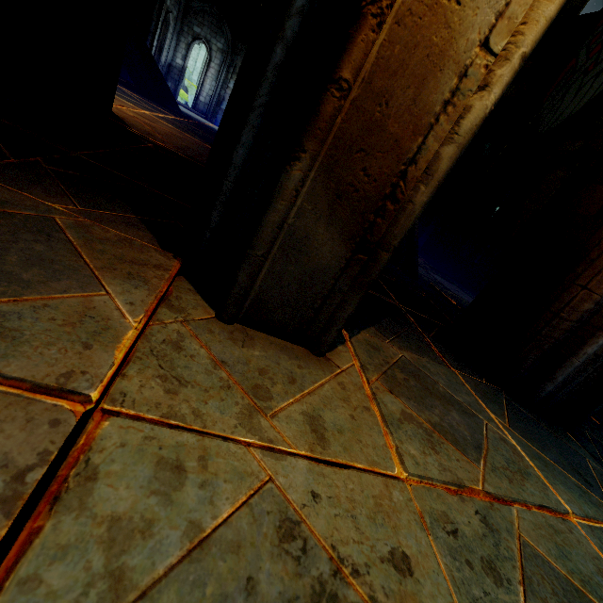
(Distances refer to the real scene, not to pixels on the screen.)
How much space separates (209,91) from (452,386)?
705 inches

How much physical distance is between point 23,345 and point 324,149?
117 centimetres

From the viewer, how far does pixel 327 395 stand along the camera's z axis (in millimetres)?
1373

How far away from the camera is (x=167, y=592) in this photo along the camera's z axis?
58 cm

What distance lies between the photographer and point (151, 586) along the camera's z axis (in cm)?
58

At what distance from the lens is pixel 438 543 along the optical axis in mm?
1000

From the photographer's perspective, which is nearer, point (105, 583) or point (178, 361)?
point (105, 583)

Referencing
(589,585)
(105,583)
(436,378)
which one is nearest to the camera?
(105,583)

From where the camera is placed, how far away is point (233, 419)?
3.31 ft

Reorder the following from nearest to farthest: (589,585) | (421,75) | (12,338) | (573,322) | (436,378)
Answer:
(12,338) → (421,75) → (589,585) → (436,378) → (573,322)

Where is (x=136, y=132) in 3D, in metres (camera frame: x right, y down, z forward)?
(-2.38, -2.44, 4.34)

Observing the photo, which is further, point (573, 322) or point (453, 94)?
point (573, 322)

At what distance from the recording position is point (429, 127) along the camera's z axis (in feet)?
3.85

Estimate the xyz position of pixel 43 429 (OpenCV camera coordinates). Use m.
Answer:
(-0.63, 0.31, 0.73)

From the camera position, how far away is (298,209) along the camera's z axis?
127 centimetres

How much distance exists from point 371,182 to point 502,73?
1.86 feet

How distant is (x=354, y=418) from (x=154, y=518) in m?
0.87

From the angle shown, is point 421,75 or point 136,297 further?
point 136,297

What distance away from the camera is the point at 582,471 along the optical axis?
6.62 ft

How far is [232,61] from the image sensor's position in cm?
1448

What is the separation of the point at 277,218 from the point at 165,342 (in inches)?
25.9

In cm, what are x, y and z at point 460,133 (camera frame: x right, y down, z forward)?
(61, -65, 116)

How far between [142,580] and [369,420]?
100 cm
